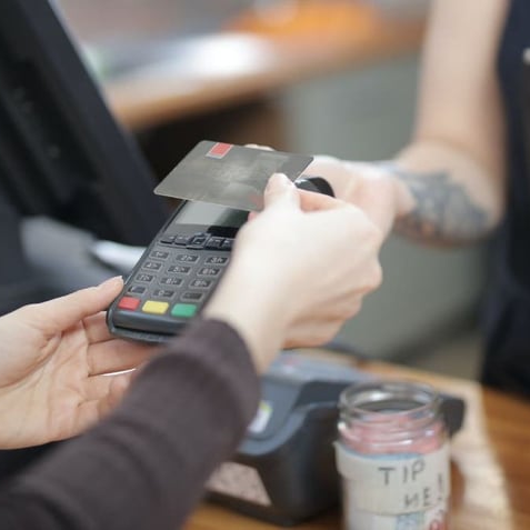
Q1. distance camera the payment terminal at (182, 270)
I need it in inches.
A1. Close to 41.1 inches.

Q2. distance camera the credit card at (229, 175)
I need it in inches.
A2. Close to 41.6 inches.

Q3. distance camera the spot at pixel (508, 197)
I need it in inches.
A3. Close to 61.1 inches.

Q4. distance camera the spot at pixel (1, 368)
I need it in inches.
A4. Close to 42.5 inches.

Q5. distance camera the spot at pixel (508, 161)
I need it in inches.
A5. Close to 60.6 inches.

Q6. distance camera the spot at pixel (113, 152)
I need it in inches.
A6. Close to 49.9 inches.

